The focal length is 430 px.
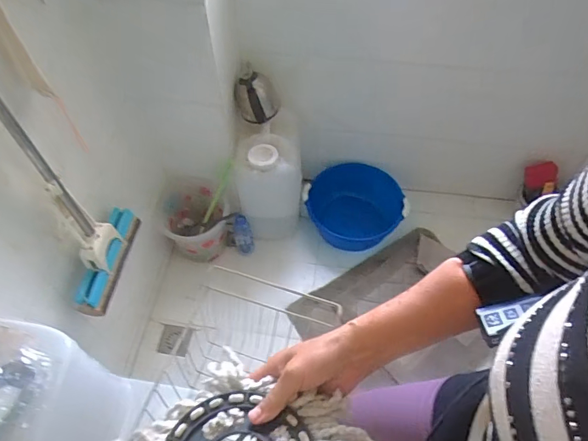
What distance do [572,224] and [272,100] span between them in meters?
1.27

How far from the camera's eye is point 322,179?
5.505 ft

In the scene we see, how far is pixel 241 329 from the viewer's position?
1.43 m

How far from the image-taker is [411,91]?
147.7 centimetres

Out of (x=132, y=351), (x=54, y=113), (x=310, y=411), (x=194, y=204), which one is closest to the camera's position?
(x=310, y=411)

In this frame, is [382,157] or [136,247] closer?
[136,247]

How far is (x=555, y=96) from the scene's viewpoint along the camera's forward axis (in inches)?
58.71

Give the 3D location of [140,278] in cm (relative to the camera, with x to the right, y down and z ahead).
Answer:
(-53.4, 20.3, 147.4)

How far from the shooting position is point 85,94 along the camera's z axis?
1.22 meters

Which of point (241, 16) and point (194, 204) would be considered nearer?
point (241, 16)

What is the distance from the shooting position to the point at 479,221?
1702 mm

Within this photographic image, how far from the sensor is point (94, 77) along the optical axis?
116.9 centimetres

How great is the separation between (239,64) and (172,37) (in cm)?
23.8

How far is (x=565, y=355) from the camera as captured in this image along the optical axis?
253mm

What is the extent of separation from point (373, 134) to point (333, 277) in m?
0.55

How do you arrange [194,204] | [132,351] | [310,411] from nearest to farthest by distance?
1. [310,411]
2. [132,351]
3. [194,204]

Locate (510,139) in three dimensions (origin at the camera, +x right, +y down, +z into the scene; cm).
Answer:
(78.9, -29.5, 159.8)

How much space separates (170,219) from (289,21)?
79.0cm

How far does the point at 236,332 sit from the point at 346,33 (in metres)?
1.03

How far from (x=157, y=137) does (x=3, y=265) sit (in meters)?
0.67

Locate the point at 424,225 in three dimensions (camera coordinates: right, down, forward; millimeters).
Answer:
(506, 19, 1687)

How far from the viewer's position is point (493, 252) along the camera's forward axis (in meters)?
0.42
